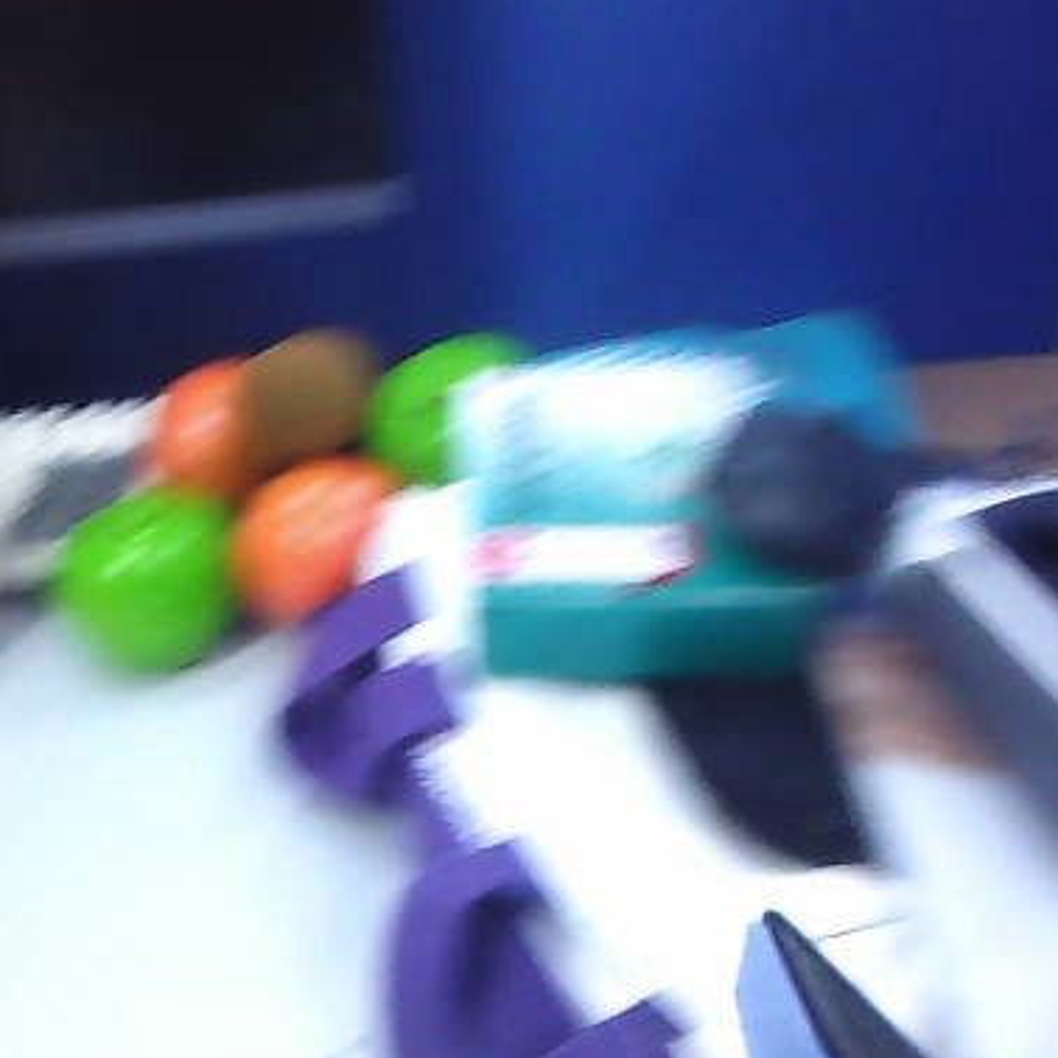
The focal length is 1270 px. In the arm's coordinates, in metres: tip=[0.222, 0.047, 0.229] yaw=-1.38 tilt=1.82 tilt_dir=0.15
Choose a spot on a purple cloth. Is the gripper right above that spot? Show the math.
Purple cloth: at (446, 947)
Spot straight below the gripper: below the picture
Error right in the picture ≈ 0.002 m
Error up in the picture ≈ 0.191 m
Picture right, in the arm's axes = (cos(yaw), sin(yaw)) = (cos(-1.38), sin(-1.38)) = (0.190, -0.982)
Picture up, in the arm's axes = (-sin(yaw), cos(yaw)) = (0.982, 0.190)
Move = error right × picture right + error up × picture up = 0.002 × (0.190, -0.982) + 0.191 × (0.982, 0.190) = (0.188, 0.034) m
Goal = tip + move = (0.222, 0.047) + (0.188, 0.034) = (0.410, 0.081) m
Distance to move = √(0.188² + 0.034²) = 0.191 m
Lined up (within 0.02 m)? 0.191 ≥ 0.02, so no
